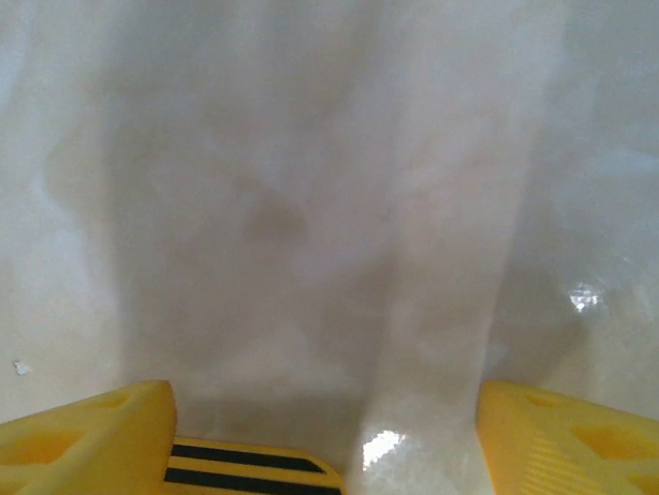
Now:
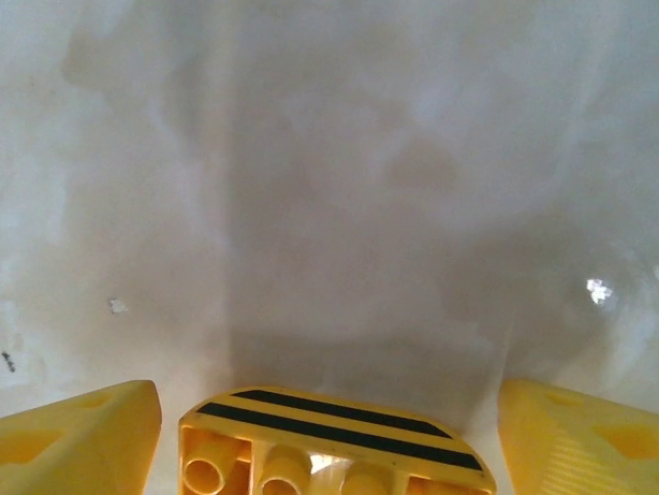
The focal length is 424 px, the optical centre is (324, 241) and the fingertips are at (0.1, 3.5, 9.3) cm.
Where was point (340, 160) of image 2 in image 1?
[203, 220]
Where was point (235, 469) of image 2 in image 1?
out of view
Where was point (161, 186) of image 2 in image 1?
[51, 253]
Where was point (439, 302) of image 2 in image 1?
[307, 345]
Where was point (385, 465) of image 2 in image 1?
out of view
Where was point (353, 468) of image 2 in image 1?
out of view
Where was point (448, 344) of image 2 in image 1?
[319, 383]
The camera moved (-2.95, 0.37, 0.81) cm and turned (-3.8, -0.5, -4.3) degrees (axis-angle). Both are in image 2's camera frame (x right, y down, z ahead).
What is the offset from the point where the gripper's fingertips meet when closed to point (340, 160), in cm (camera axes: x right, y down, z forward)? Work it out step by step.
Same point in image 1: (203, 220)
Lens distortion: small
With the camera's turn undone = (203, 220) rotated by (3.8, 0.5, 4.3) degrees = (209, 183)
Disparity in x = 209 - 340 = -131 px
Pixels from centre = 209 - 324 = -115 px
Depth = (focal length * move right - pixels from centre * move ahead) / disparity = (424 * (-2.95) - (-115) * 0.81) / (-131) = (-1250.8 - (-93.15)) / (-131) = -1157.65 / (-131) = 8.8 cm
Right of the camera = (x - centre x) * depth / focal length = (340 - 324) * 8.8 / 424 = 0.3 cm
Down from the camera = (y - centre y) * depth / focal length = (160 - 241) * 8.8 / 424 = -1.7 cm
Offset = (right, down, depth) - fingertips = (0.3, -1.7, 8.8) - (0.1, 3.5, 9.3) = (0.2, -5.2, -0.5) cm
Between the fingers? no
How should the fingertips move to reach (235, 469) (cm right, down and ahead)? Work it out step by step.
Same point in image 1: out of view, so can't triangulate
Depth ~ 8.7 cm
Right of the camera = (x - centre x) * depth / focal length = (235 - 324) * 8.7 / 424 = -1.8 cm
Down from the camera = (y - centre y) * depth / focal length = (469 - 241) * 8.7 / 424 = 4.7 cm
Offset = (right, down, depth) - fingertips = (-1.8, 4.7, 8.7) - (0.1, 3.5, 9.3) = (-1.9, 1.2, -0.6) cm
Between the fingers? yes
